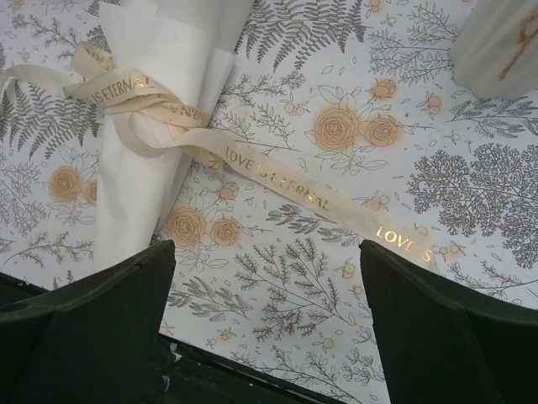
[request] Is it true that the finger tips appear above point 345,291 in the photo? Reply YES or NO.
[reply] YES
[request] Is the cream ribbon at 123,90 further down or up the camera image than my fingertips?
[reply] up
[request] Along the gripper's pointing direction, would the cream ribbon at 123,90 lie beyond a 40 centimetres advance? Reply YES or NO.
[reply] NO
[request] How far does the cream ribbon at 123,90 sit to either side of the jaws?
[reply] left 11.7 centimetres
